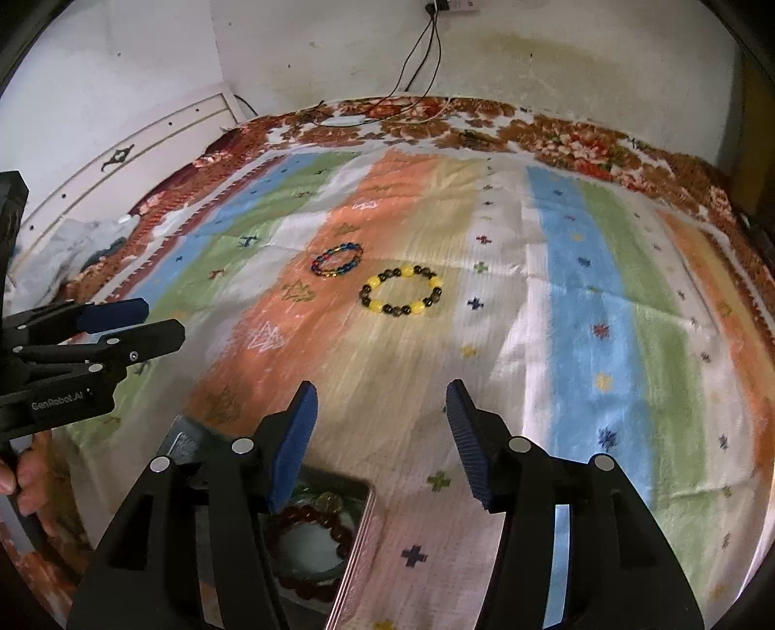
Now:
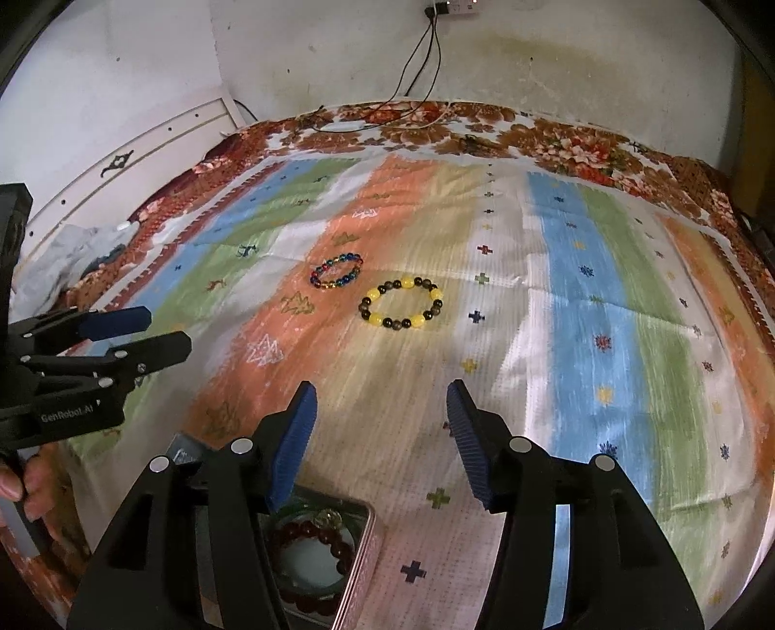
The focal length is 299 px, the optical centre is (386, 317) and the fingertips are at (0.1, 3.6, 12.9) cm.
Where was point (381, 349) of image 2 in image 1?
[382, 335]
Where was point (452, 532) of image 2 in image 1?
[452, 516]
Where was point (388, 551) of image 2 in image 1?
[388, 535]
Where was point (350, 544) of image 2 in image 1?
[350, 529]
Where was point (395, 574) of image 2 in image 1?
[395, 558]
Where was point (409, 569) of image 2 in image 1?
[409, 553]
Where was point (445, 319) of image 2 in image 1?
[444, 306]
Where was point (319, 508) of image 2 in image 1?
[320, 491]
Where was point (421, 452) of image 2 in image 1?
[421, 436]
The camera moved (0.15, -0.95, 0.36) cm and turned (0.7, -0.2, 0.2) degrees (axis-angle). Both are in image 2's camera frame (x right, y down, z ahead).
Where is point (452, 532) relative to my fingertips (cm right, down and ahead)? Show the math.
Match in image 1: (452, 516)
Lens distortion: too large to triangulate
Depth ~ 15.4 cm
Right of the camera ~ 4.3 cm
Down from the camera ~ 14.0 cm
Offset = (right, down, depth) - fingertips = (4.3, 14.0, 15.4) - (0.1, 3.6, 12.9) = (4.2, 10.4, 2.5) cm
Between the fingers? no
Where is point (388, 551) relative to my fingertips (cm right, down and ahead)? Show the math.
Match in image 1: (388, 535)
Lens distortion: too large to triangulate
Depth ~ 15.1 cm
Right of the camera ~ 0.1 cm
Down from the camera ~ 15.3 cm
Offset = (right, down, depth) - fingertips = (0.1, 15.3, 15.1) - (0.1, 3.6, 12.9) = (0.0, 11.7, 2.2) cm
Between the fingers? no
